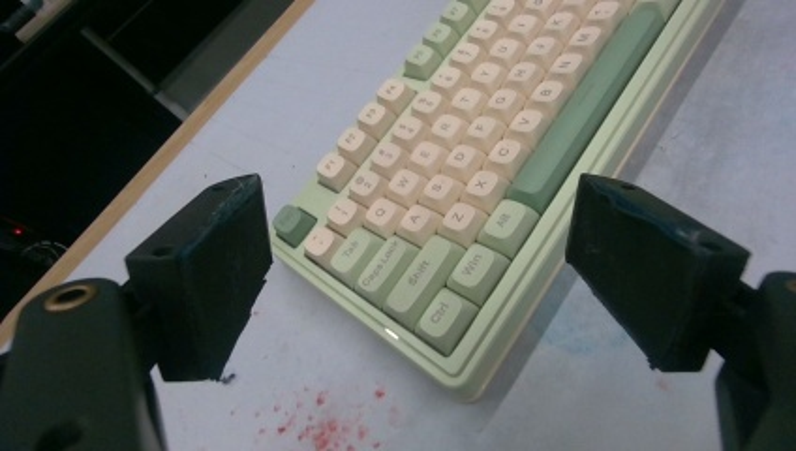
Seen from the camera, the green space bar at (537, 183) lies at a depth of 17 cm.
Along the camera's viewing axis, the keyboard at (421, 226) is 18 cm out.
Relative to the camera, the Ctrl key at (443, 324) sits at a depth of 16 cm.
